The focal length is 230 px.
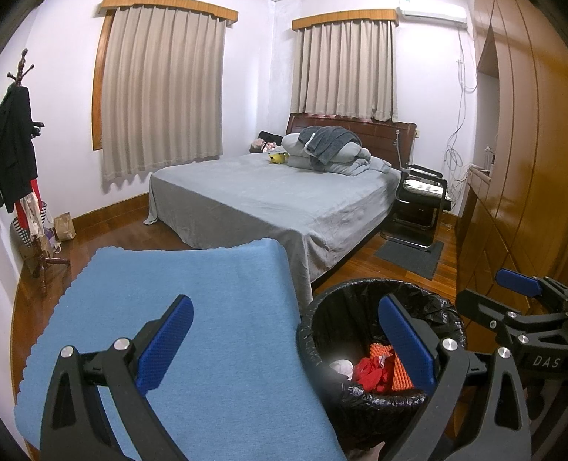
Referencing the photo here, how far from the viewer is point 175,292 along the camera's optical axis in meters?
0.458

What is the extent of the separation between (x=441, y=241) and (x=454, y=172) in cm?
86.4

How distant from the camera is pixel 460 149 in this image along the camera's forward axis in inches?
72.34

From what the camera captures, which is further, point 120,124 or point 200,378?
point 120,124

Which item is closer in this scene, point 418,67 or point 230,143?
point 418,67

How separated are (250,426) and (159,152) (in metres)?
2.685

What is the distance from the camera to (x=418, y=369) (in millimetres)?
65

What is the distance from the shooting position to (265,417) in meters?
0.236

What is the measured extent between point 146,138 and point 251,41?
2164 mm

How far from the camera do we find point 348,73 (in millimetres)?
2300

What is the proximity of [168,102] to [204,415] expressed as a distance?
277.2cm

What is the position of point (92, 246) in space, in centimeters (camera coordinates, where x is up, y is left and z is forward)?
(-13.3, 174.3, 152.4)

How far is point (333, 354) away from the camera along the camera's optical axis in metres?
0.421

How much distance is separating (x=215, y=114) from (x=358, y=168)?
1945 mm

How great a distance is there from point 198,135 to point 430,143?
277.7cm

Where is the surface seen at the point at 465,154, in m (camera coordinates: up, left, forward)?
(0.856, -1.999, 1.811)

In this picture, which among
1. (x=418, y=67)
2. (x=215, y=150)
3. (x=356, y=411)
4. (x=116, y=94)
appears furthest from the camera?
(x=215, y=150)

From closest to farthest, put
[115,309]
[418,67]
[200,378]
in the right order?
[200,378], [115,309], [418,67]

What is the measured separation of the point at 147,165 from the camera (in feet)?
7.023

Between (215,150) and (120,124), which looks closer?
(120,124)

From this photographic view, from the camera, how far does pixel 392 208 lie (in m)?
1.986

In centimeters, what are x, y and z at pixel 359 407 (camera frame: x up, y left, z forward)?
(-23.9, -10.2, 22.7)

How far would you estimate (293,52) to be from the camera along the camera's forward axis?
106.25 inches
